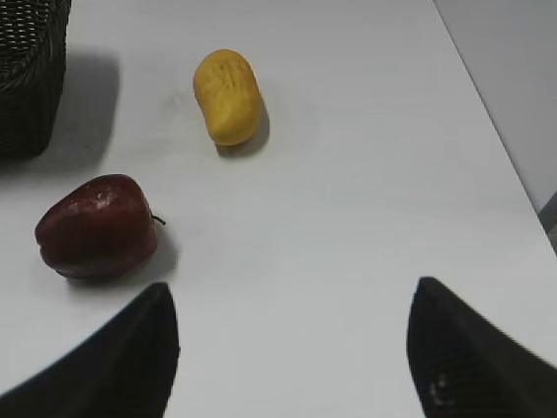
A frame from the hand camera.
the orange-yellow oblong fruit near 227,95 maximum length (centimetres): 10.2
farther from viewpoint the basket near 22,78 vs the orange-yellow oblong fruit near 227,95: orange-yellow oblong fruit
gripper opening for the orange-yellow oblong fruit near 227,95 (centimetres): 5.7
